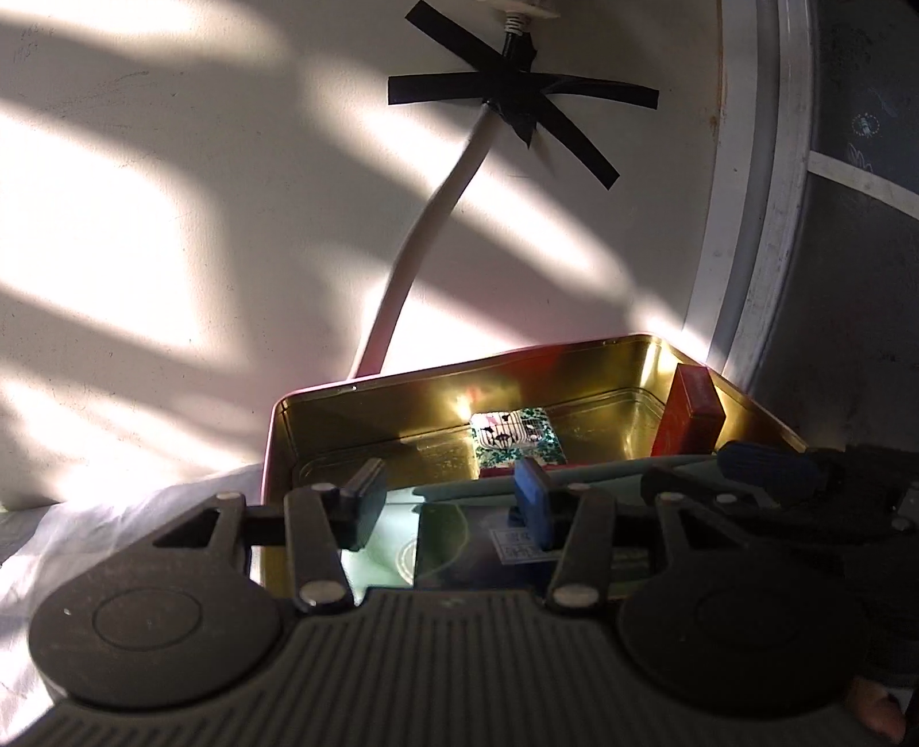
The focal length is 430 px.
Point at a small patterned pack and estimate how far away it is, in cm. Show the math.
Position in the image: (517, 436)
Endpoints: (474, 446), (555, 433)
Size in the image = sqrt((555 - 474)**2 + (446 - 433)**2) = 82 px
Actual size ~ 5.9 cm
Distance = focal length * actual size / size in the image = 430 * 5.9 / 82 = 30.9 cm
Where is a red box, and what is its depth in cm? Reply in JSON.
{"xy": [692, 414], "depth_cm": 20.9}
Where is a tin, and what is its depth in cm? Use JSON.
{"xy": [401, 396], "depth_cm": 29.7}
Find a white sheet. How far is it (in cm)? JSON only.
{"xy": [115, 517], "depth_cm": 24.2}
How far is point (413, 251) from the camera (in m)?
0.279
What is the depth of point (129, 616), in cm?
4.3
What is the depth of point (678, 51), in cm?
26.4
